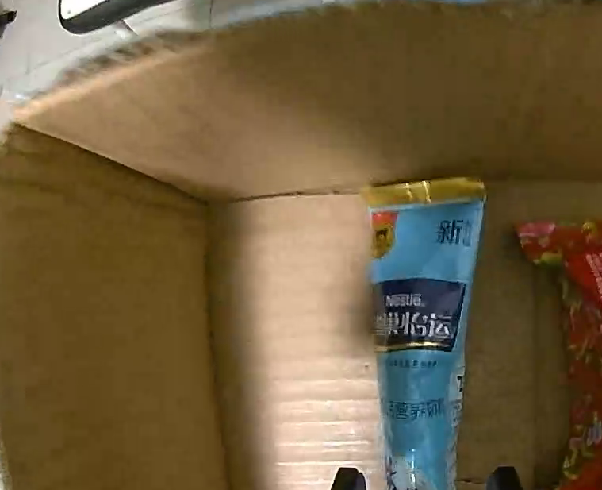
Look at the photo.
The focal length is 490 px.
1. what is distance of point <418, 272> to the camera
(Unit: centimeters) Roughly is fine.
approximately 15 cm
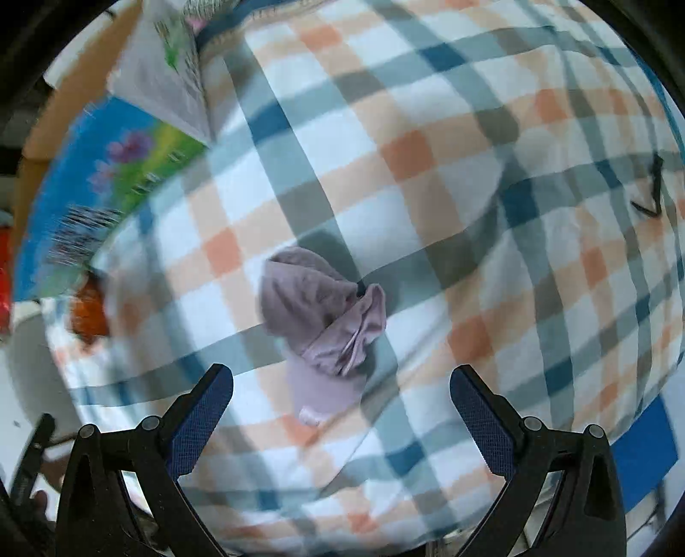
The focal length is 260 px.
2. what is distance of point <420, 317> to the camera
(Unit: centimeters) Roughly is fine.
approximately 14 cm
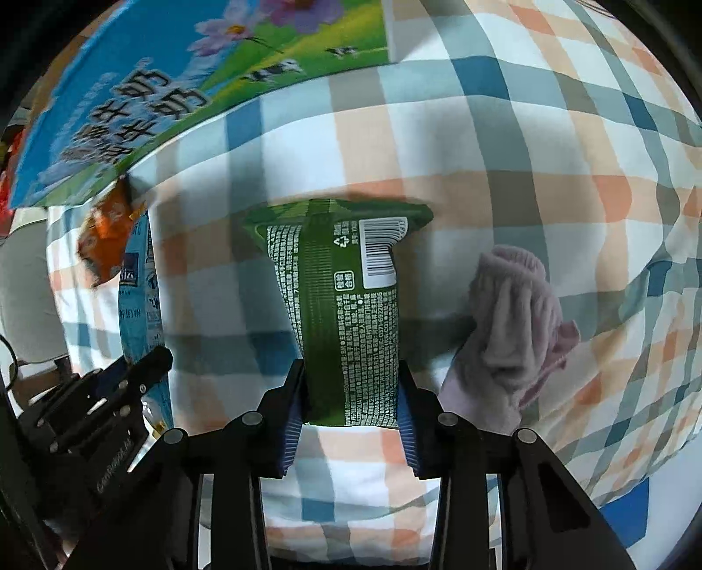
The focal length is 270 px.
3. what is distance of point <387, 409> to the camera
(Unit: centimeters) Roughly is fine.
approximately 10 cm
